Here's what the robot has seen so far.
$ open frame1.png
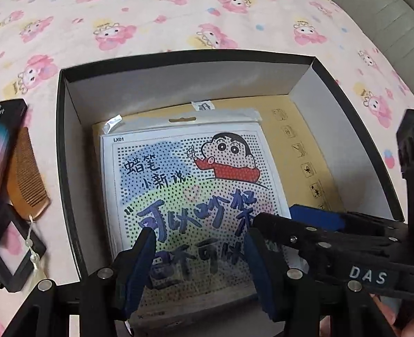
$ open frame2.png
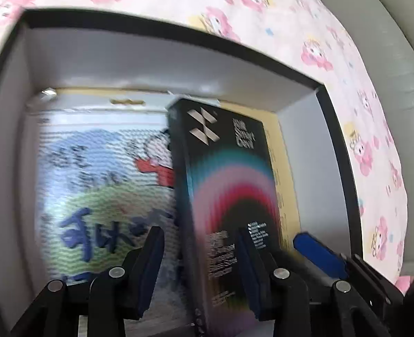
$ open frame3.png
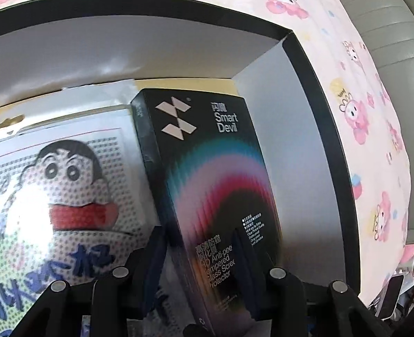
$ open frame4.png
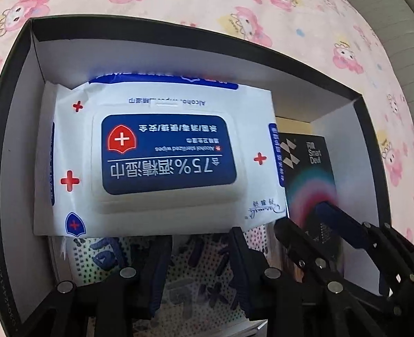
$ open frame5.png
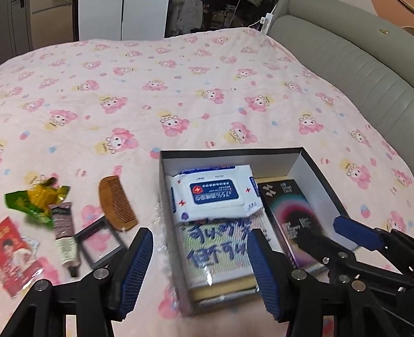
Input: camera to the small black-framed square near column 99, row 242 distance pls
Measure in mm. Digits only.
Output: 303
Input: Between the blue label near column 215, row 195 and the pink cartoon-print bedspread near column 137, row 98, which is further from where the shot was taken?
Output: pink cartoon-print bedspread
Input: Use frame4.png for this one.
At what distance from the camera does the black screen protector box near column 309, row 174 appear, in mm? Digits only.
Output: 202
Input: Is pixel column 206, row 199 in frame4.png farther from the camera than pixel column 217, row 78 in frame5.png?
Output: No
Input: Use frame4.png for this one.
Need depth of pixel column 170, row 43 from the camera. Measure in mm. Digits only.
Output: 102
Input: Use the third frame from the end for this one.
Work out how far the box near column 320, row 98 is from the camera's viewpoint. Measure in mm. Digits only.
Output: 144
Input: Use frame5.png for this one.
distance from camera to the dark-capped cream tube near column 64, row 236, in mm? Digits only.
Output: 281
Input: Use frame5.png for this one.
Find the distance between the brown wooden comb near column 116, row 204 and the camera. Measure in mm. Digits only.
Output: 350
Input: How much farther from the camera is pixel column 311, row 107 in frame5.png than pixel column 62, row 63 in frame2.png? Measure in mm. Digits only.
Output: 537
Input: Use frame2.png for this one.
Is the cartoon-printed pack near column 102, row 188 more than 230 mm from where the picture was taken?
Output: No
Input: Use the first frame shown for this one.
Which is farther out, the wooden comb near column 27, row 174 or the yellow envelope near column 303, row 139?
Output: yellow envelope
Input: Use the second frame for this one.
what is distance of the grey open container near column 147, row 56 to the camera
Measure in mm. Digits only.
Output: 136
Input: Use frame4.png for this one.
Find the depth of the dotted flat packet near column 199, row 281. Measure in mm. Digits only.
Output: 130
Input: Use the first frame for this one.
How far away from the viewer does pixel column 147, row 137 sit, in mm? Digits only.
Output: 195
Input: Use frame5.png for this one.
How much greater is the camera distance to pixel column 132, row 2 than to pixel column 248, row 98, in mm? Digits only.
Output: 618
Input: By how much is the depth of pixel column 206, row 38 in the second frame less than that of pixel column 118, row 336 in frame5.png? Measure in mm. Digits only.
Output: 83
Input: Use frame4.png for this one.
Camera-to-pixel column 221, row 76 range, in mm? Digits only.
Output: 140
